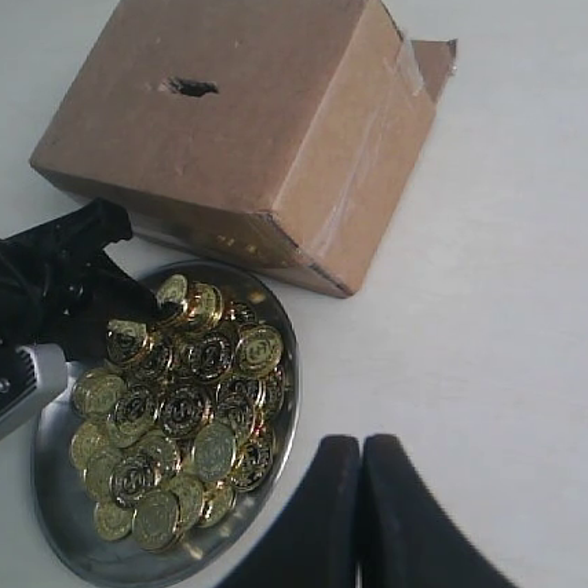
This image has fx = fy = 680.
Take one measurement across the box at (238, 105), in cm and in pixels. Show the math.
Physical size ≈ 21.7 cm
Edge pixels: (96, 43), (406, 180)
Size in the image = √((406 − 96)² + (180 − 43)²) = 339 px
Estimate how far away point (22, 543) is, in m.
0.452
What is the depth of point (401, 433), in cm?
37.1
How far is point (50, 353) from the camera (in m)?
0.301
